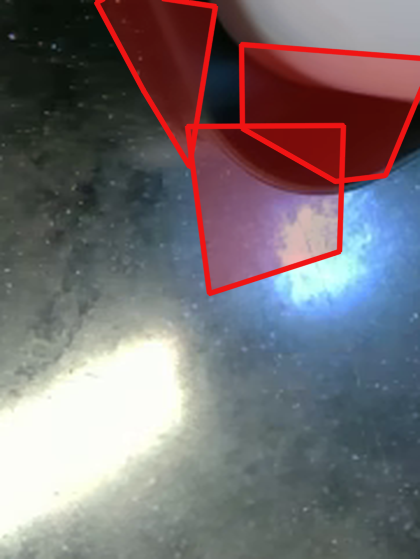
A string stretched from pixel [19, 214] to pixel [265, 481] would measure 80 millimetres.
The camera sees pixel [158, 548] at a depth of 171 millimetres.
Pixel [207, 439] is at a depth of 170 millimetres.
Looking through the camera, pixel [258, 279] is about 168 millimetres away.
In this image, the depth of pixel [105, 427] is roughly 163 millimetres.
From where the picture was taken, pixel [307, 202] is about 169 millimetres away.
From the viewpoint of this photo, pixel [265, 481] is 176 millimetres away.
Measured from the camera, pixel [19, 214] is 150 millimetres away.
